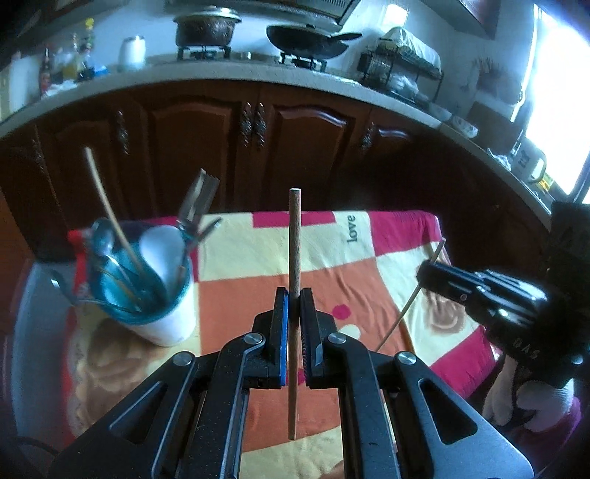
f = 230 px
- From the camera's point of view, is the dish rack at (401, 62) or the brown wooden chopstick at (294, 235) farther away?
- I'd go with the dish rack.
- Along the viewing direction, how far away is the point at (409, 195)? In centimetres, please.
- 100.5 cm.
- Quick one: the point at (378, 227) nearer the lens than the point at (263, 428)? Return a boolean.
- False
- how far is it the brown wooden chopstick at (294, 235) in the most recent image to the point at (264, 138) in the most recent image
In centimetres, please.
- About 64.4 cm, straight-line.
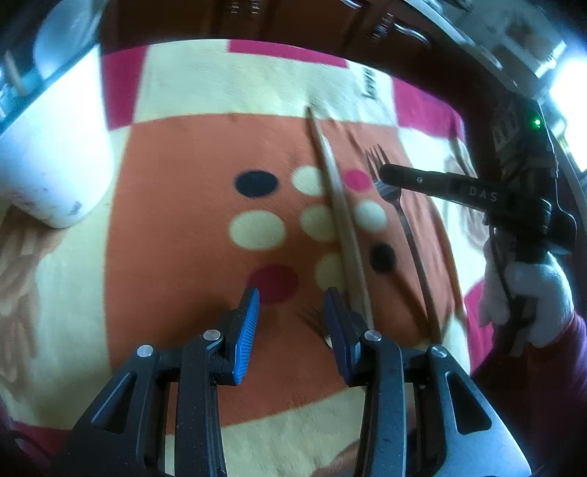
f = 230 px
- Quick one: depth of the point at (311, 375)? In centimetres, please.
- Close to 13.5 cm.
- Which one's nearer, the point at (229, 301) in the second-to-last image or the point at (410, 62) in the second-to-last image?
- The point at (229, 301) in the second-to-last image is nearer.
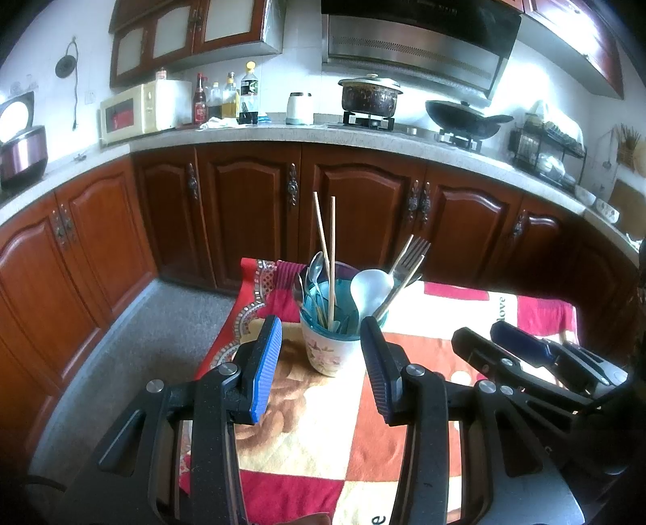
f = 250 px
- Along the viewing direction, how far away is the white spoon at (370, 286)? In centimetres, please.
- Around 32.4 cm.
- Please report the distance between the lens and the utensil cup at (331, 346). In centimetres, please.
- About 28.9 cm.
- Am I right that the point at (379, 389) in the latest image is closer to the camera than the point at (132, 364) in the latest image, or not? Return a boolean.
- True
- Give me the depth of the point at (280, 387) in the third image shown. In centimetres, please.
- I'd say 33.2 cm.
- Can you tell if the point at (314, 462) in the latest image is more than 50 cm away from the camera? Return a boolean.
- False
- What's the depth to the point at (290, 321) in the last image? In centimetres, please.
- It's about 44.6 cm away.
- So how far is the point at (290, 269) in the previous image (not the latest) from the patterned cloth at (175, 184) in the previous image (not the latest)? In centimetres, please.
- roughly 11.1 cm
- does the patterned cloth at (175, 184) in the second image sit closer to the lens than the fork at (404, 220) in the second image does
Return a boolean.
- True
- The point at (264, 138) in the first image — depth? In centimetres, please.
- 67.7 cm, roughly.
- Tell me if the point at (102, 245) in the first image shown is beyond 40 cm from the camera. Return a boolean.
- False
